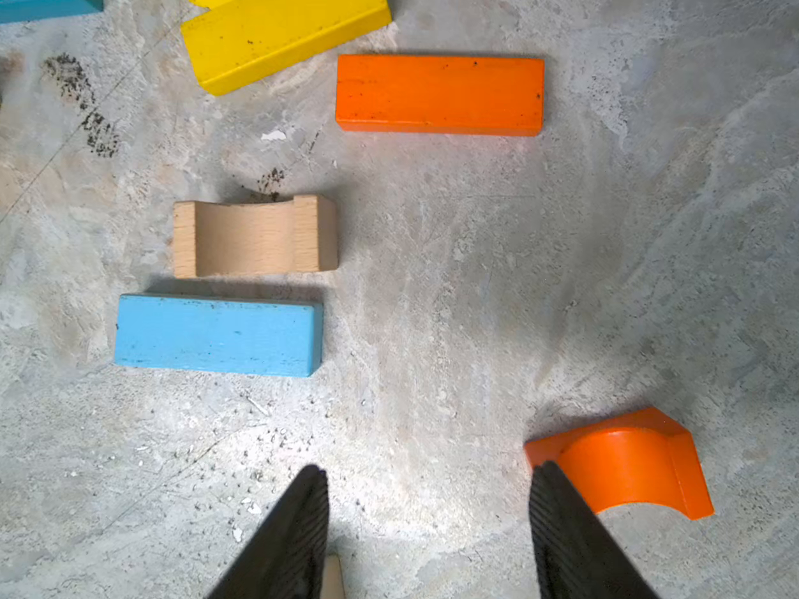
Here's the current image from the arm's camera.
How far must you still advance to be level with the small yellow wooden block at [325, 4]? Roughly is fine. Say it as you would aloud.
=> one hundred fifty-two millimetres
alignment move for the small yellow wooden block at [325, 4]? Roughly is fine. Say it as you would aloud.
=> forty-one millimetres to the left and ninety-one millimetres up
